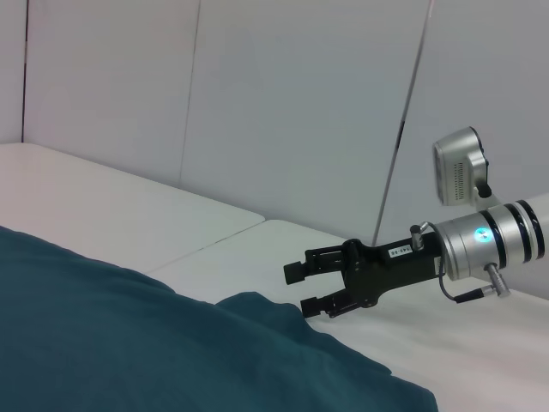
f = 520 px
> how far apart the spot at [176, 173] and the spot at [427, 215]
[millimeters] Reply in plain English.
Somewhere around 461 mm.
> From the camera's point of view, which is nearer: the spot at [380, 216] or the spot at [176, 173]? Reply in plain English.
The spot at [380, 216] sits closer.
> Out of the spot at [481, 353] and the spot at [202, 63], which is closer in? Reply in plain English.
The closer one is the spot at [481, 353].
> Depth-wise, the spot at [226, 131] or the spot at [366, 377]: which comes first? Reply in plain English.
I'd say the spot at [366, 377].
